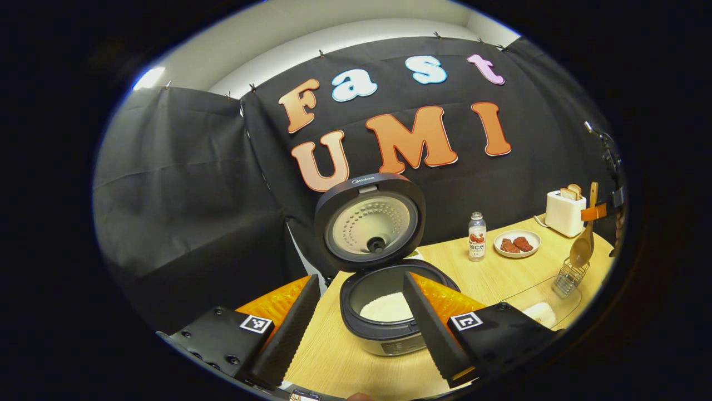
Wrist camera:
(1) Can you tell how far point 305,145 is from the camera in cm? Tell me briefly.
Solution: The camera is 85.2 cm from point 305,145.
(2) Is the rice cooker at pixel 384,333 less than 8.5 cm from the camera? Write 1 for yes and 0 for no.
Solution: 0
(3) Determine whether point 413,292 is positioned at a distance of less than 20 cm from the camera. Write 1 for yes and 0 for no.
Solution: 1
